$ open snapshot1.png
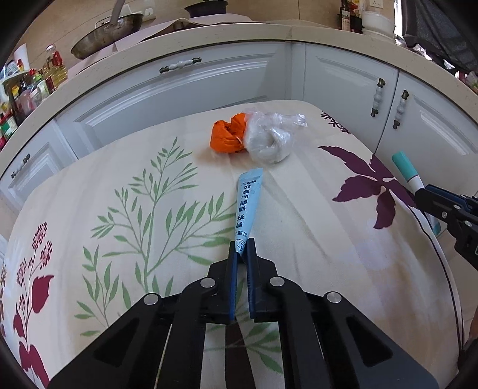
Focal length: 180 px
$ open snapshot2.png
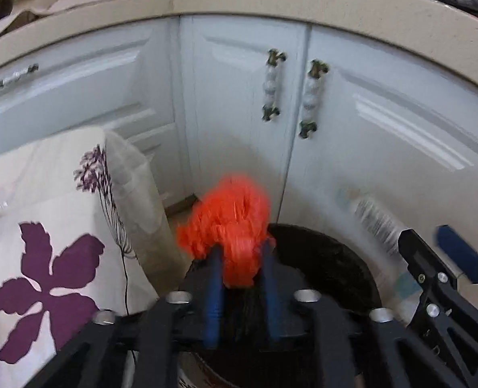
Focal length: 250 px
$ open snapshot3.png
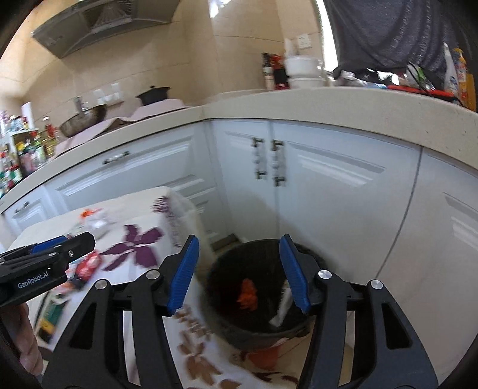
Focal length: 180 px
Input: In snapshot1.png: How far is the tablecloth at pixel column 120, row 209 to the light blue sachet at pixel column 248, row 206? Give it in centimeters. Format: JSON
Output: {"estimate_cm": 13.6}
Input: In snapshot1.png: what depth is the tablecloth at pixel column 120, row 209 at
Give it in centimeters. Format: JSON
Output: {"estimate_cm": 16.2}
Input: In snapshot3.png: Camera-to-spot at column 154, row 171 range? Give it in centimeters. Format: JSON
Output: {"estimate_cm": 69.6}
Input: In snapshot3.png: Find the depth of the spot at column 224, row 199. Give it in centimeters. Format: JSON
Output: {"estimate_cm": 91.8}
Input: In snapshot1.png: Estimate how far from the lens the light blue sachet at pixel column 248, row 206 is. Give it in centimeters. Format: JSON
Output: {"estimate_cm": 13.4}
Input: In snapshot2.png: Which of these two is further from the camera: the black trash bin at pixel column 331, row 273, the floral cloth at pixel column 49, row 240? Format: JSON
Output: {"estimate": "black trash bin"}
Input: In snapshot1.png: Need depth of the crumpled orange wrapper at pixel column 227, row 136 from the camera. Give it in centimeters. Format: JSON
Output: {"estimate_cm": 17.4}
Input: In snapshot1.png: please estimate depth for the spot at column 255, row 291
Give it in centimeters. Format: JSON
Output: {"estimate_cm": 7.4}
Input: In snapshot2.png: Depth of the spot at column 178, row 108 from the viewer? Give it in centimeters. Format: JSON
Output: {"estimate_cm": 67.0}
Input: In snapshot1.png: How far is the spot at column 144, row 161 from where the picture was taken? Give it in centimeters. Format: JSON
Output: {"estimate_cm": 21.0}
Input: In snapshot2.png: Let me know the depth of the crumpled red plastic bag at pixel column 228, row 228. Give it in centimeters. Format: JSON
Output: {"estimate_cm": 11.6}
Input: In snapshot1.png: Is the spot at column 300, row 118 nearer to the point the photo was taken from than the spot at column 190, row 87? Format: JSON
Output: {"estimate": true}
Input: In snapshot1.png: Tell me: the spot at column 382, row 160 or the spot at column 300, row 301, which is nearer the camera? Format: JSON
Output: {"estimate": "spot at column 300, row 301"}
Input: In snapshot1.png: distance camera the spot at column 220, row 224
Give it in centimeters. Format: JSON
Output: {"estimate_cm": 14.2}
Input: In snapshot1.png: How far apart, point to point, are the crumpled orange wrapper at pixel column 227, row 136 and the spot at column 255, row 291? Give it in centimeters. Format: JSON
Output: {"estimate_cm": 14.6}
